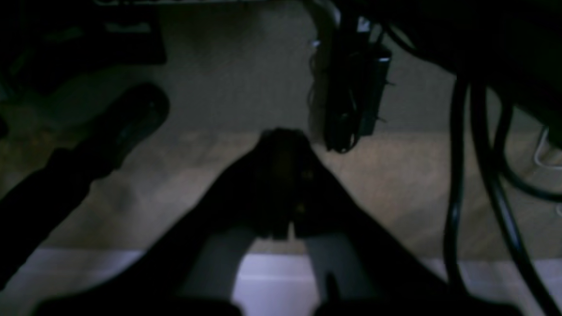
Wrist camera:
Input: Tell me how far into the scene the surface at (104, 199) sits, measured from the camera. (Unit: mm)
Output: 832 mm
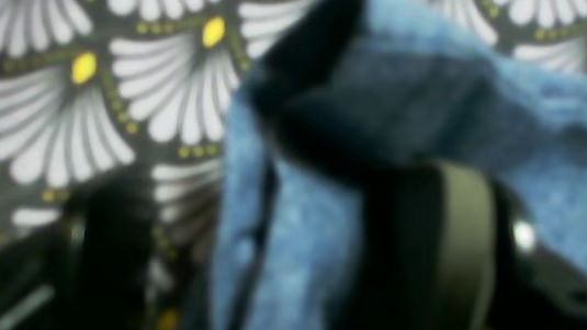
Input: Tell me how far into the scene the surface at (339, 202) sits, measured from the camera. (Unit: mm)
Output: 113 mm
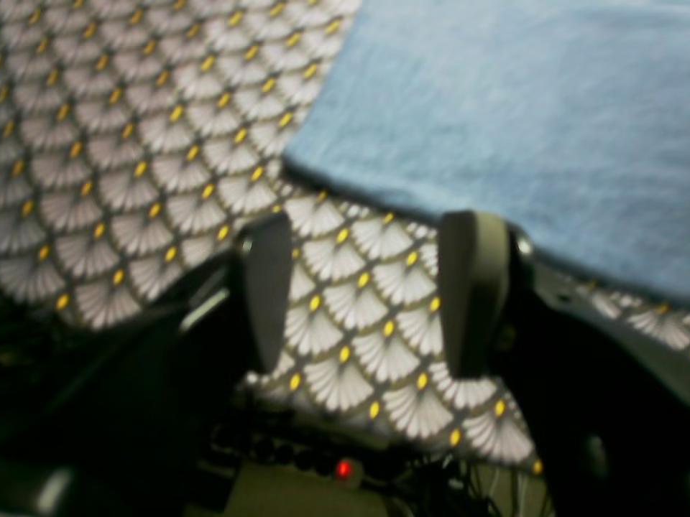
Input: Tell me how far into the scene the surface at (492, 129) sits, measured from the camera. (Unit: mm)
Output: 236 mm
